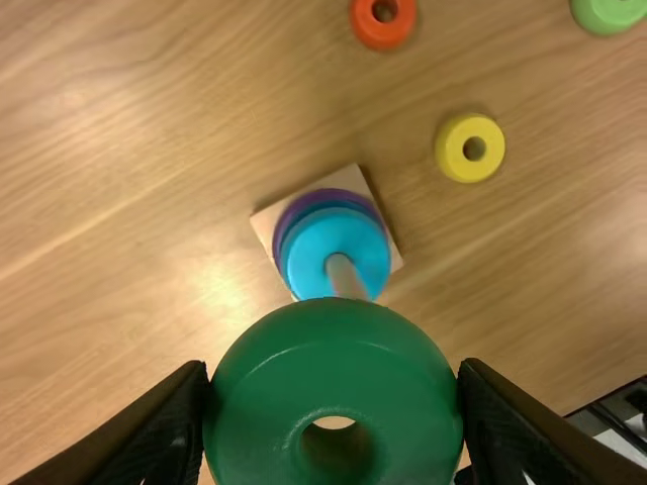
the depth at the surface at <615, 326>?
Somewhere near 0.336 metres.

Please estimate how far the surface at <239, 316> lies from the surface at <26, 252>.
The distance is about 0.161 metres.

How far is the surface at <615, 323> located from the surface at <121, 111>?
~0.425 metres

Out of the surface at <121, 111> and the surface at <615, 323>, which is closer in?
It's the surface at <121, 111>.

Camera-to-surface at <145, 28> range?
Approximately 0.258 metres.

